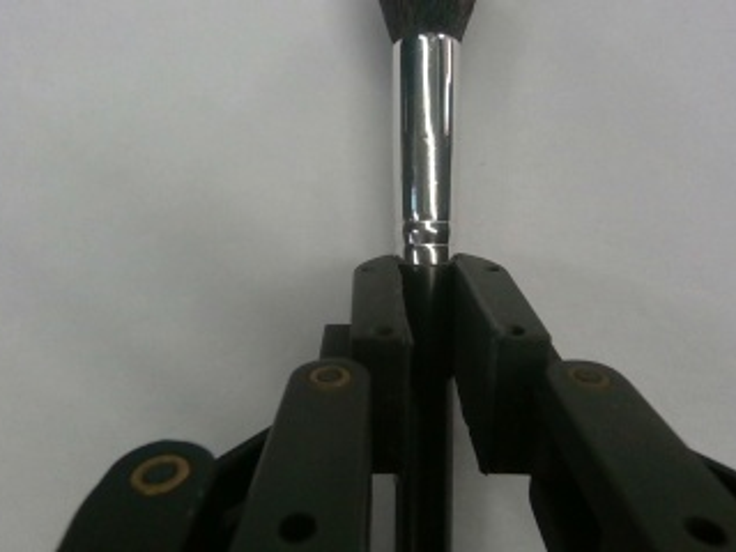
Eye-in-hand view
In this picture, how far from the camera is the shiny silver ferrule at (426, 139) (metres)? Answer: Roughly 0.091 m.
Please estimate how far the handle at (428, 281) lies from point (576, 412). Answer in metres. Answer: It comes to 0.038 m.
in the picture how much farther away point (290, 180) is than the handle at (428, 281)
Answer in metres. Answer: Point (290, 180) is farther by 0.031 m.
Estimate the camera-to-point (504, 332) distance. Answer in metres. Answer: Its depth is about 0.071 m.
